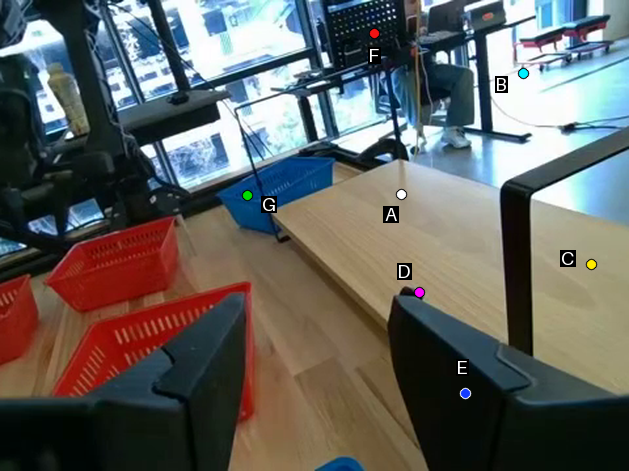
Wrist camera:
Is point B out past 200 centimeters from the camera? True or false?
True.
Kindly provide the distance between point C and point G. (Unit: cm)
About 48 centimeters.
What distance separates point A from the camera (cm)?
49 centimeters or so.
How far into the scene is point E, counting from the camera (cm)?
7 centimeters, roughly.
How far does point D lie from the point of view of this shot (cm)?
Approximately 33 centimeters.
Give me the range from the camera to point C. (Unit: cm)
Close to 31 centimeters.
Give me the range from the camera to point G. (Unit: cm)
That's 68 centimeters.
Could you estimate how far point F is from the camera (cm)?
Depth: 232 centimeters.
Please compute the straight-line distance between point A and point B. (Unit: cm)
Straight line: 476 centimeters.
